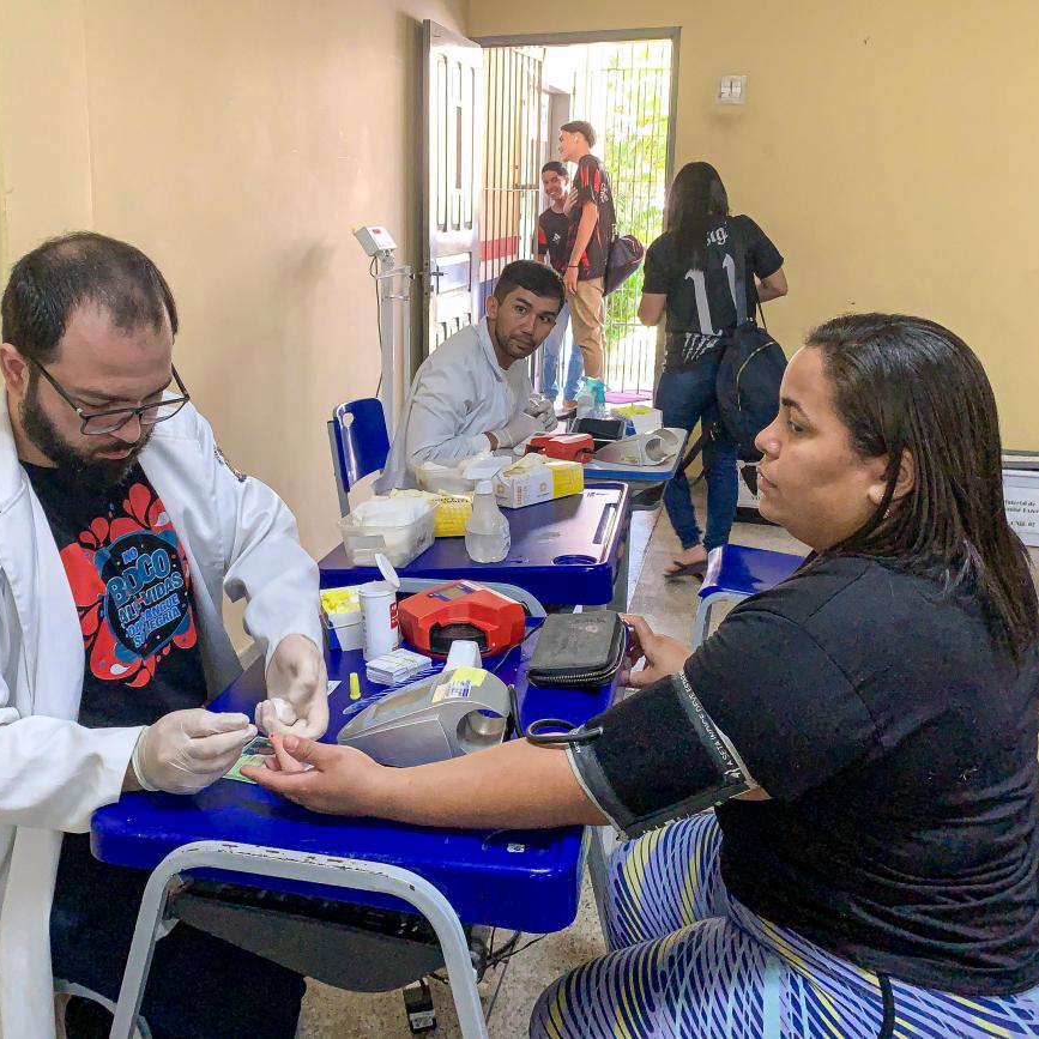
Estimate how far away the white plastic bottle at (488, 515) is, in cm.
198.3
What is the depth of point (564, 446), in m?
2.893
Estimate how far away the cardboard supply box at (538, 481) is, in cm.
235.2
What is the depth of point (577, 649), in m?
1.386
